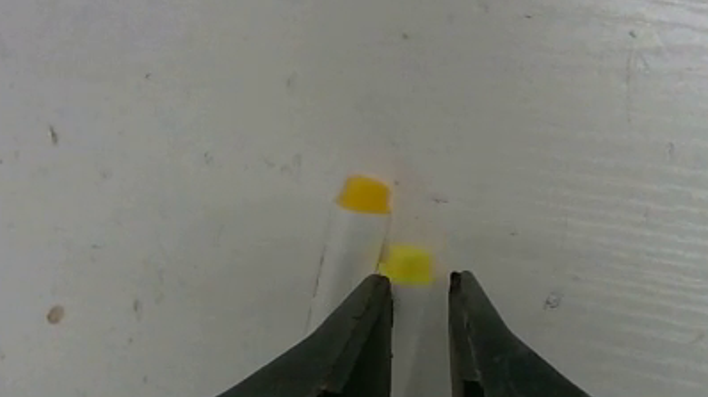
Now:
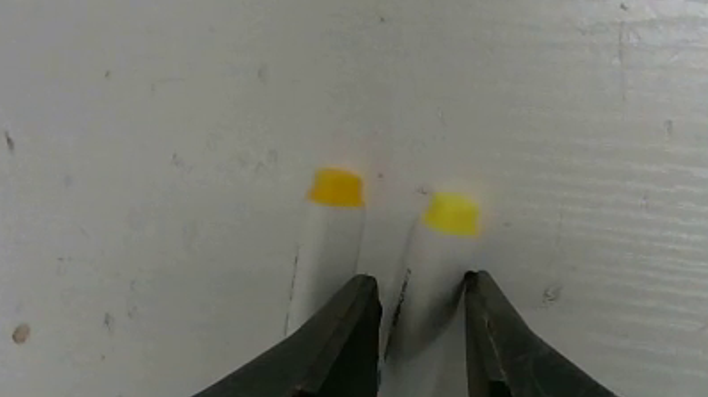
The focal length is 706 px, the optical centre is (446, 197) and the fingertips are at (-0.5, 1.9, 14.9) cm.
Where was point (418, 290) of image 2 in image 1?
[430, 293]
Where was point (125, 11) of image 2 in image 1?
[166, 18]
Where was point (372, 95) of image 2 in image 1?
[394, 107]
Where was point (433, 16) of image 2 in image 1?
[453, 36]
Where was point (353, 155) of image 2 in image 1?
[372, 163]
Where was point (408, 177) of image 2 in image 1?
[424, 185]
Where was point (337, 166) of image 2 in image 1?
[359, 173]
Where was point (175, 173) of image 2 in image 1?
[205, 172]
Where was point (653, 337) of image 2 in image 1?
[648, 347]
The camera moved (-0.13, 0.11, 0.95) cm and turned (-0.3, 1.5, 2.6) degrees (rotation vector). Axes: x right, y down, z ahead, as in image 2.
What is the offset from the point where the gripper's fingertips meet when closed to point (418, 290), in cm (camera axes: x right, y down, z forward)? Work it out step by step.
Same point in image 1: (430, 293)
Lens distortion: small
Corrected for the turn = (430, 293) rotated by (0.3, -1.5, -2.6) degrees = (416, 290)
Shift in x = 416 - 418 = -2 px, too small to triangulate
Depth ≈ 15.1 cm
Right of the camera = (x - centre x) * depth / focal length = (418 - 446) * 15.1 / 706 = -0.6 cm
Down from the camera = (y - centre y) * depth / focal length = (290 - 197) * 15.1 / 706 = 2.0 cm
From the fingertips = (right, down, depth) - fingertips = (-0.6, 2.0, 15.1) - (-0.5, 1.9, 14.9) = (-0.1, 0.1, 0.2) cm
Between the fingers? yes
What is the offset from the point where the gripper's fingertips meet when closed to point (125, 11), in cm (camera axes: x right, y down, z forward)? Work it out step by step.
Same point in image 1: (166, 18)
Lens distortion: small
Corrected for the turn = (166, 18) rotated by (0.3, -1.5, -2.6) degrees = (136, 26)
Shift in y = 26 - 11 = 15 px
Pixels from centre = 26 - 197 = -171 px
Depth = (focal length * move down - pixels from centre * move ahead) / shift = (706 * 0.11 - (-171) * 0.95) / 15 = (77.66 - (-162.45)) / 15 = 240.11 / 15 = 16.0 cm
Right of the camera = (x - centre x) * depth / focal length = (125 - 446) * 16.0 / 706 = -7.3 cm
Down from the camera = (y - centre y) * depth / focal length = (11 - 197) * 16.0 / 706 = -4.2 cm
From the fingertips = (right, down, depth) - fingertips = (-7.3, -4.2, 16.0) - (-0.5, 1.9, 14.9) = (-6.8, -6.1, 1.1) cm
Between the fingers? no
